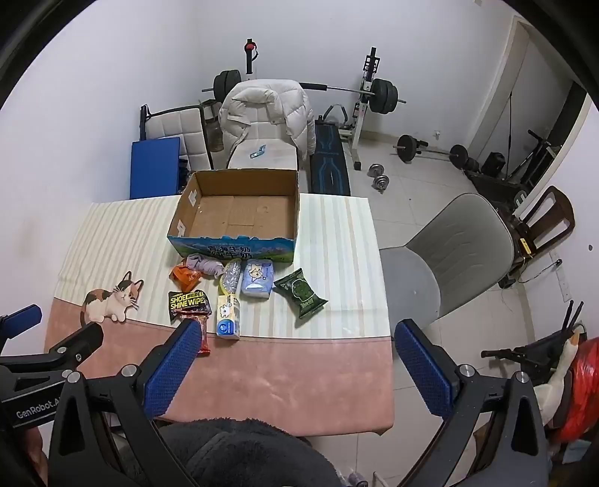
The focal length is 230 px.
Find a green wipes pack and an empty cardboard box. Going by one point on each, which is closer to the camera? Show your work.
Green wipes pack: pixel (301, 298), depth ≈ 53.2 cm
Empty cardboard box: pixel (240, 213), depth ≈ 69.3 cm
Compare the depths: 53.2 < 69.3
Closer: green wipes pack
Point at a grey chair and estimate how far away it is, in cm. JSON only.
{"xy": [449, 254], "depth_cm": 83.4}
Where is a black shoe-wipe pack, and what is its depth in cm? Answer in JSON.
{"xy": [188, 302], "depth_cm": 52.5}
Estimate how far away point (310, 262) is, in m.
0.627
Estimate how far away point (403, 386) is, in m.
1.016
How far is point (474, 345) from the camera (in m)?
1.146
